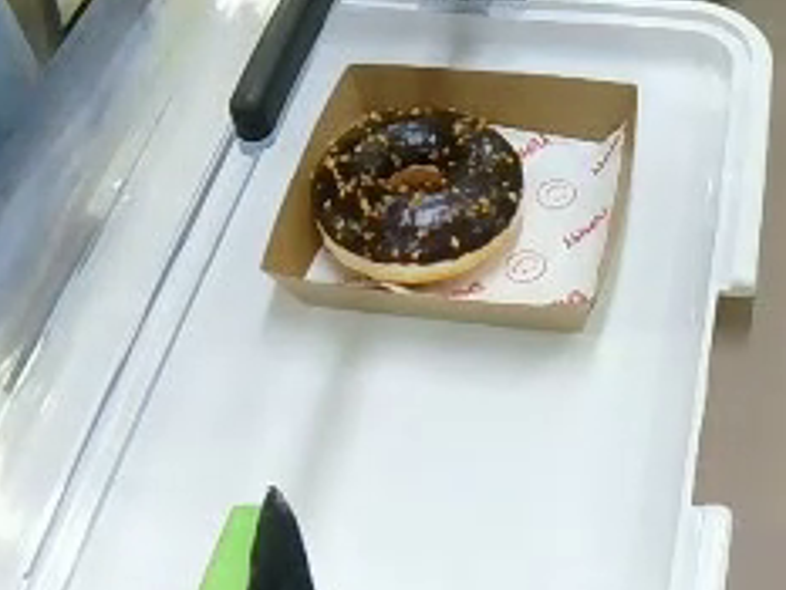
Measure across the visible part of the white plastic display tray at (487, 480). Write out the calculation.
Real size ≈ 23.5 cm
Endpoints: (102, 425), (689, 484)
Size in the image = √((689 - 102)² + (484 - 425)²) = 590 px
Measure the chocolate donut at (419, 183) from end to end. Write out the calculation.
Real size ≈ 9.5 cm
Endpoints: (312, 197), (521, 197)
Size in the image = 521 - 312 = 209 px
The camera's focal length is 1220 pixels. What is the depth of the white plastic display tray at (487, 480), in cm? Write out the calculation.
Depth = focal length · real size / size in the image = 1220 · 23.5 / 590 = 48.6 cm
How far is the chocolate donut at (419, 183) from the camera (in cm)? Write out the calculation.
Depth = focal length · real size / size in the image = 1220 · 9.5 / 209 = 55.5 cm
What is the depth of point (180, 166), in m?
0.583
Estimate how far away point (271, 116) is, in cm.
34.5
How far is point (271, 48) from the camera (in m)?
0.354
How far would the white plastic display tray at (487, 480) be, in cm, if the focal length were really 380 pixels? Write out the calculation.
Depth = focal length · real size / size in the image = 380 · 23.5 / 590 = 15.1 cm
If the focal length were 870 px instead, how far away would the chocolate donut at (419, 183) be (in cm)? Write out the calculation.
Depth = focal length · real size / size in the image = 870 · 9.5 / 209 = 39.5 cm
